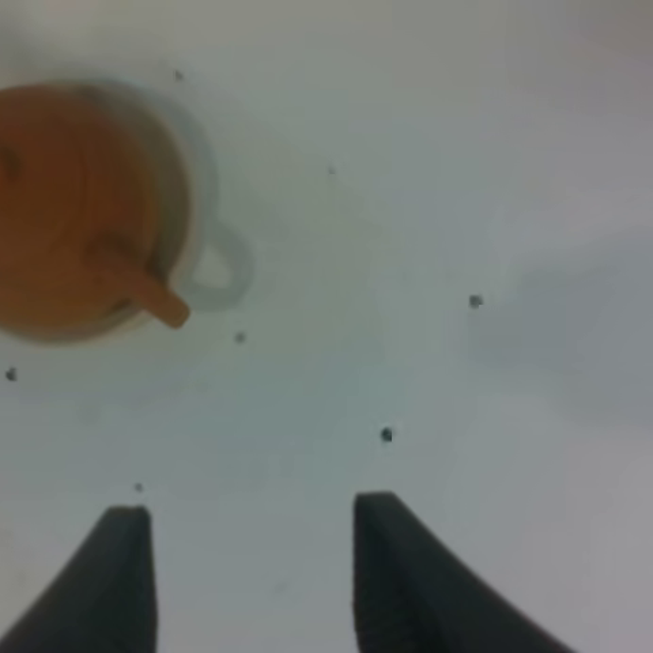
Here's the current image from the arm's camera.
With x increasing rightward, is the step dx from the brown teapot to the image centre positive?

Yes

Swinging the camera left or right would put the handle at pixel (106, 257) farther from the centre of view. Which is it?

Right

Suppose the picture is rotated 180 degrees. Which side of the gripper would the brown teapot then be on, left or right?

Right

